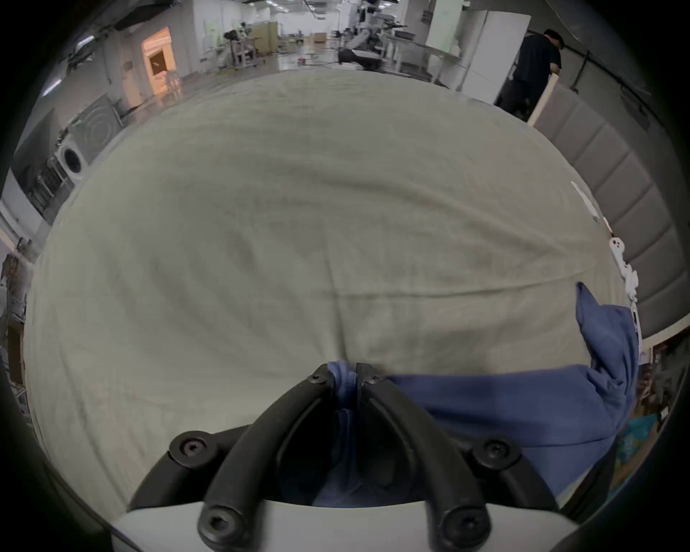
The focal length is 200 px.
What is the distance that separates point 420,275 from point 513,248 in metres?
0.123

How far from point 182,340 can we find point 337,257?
120 mm

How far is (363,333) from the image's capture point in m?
0.120

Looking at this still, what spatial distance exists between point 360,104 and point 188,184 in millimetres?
291

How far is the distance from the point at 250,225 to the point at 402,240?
11.5cm

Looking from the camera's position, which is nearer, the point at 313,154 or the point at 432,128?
the point at 313,154

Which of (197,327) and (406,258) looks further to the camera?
(406,258)

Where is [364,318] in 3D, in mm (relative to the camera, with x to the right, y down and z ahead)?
(12, 25, 123)

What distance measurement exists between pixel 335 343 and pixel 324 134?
22.5 centimetres

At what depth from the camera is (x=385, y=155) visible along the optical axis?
193 mm

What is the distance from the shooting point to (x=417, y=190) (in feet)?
0.566

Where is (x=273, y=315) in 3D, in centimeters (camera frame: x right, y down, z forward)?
(-4.3, 2.3, 11.6)

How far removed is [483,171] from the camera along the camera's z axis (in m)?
0.212

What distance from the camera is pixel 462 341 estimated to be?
0.400 ft

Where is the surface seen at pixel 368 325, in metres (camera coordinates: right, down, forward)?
(0.014, 0.030, 0.122)

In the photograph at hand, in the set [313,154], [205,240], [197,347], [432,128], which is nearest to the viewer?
[197,347]

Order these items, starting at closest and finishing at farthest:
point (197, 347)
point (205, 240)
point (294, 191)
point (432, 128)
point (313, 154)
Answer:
point (197, 347), point (205, 240), point (294, 191), point (313, 154), point (432, 128)

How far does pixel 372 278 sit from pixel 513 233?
0.573ft

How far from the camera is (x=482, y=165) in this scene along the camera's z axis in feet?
0.718

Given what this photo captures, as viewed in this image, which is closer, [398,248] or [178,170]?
[398,248]

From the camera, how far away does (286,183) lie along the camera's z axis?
0.532 ft

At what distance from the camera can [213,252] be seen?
0.130 m

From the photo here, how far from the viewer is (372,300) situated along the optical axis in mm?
126
